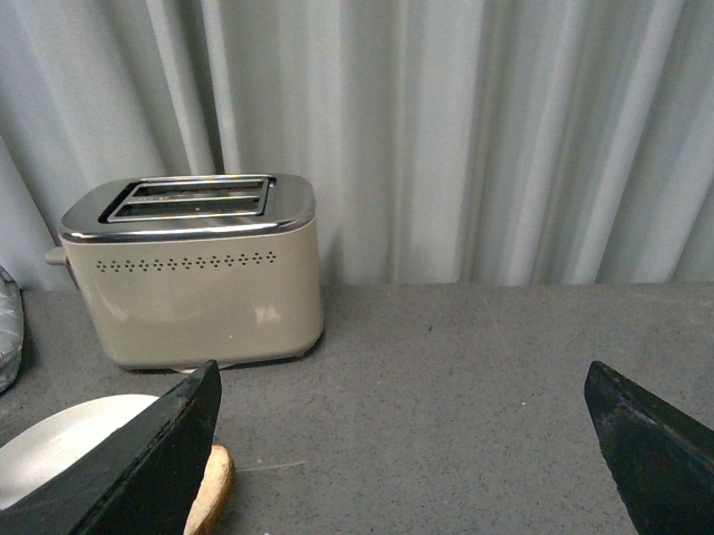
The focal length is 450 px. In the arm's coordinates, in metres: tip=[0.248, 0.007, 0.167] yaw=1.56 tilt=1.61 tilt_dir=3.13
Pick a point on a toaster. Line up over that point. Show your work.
Toaster: at (194, 270)
Spot straight below the gripper: below the image
Gap right in the image ≈ -0.170 m
Gap up in the image ≈ 0.304 m
Image right, in the arm's axes = (cos(yaw), sin(yaw)) = (cos(1.56), sin(1.56)) = (0.011, 1.000)
Image up, in the arm's axes = (-sin(yaw), cos(yaw)) = (-1.000, 0.011)
Move = gap right × image right + gap up × image up = -0.170 × (0.011, 1.000) + 0.304 × (-1.000, 0.011) = (-0.306, -0.167) m
Goal = tip + move = (0.248, 0.007) + (-0.306, -0.167) = (-0.058, -0.160) m
Length of the move = √((-0.306)² + (-0.167)²) = 0.349 m
Already lined up (within 0.02 m)? 0.349 ≥ 0.02, so no
